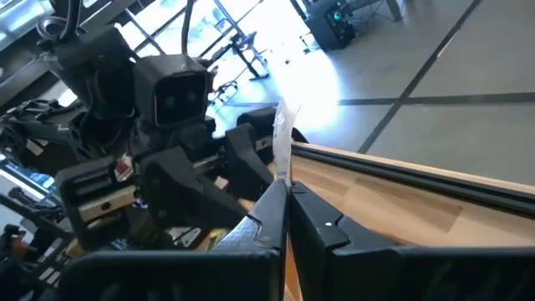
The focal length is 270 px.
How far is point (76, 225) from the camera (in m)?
0.165
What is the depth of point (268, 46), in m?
4.577
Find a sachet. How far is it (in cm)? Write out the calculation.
Pixel: (282, 146)
Endpoints: (278, 178), (289, 101)
Size in the image = √((289 - 278)² + (178 - 101)²) = 78 px
Actual size ≈ 2.9 cm
Depth = focal length × actual size / size in the image = 270 × 2.9 / 78 = 10.0 cm
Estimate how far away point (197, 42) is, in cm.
436.7
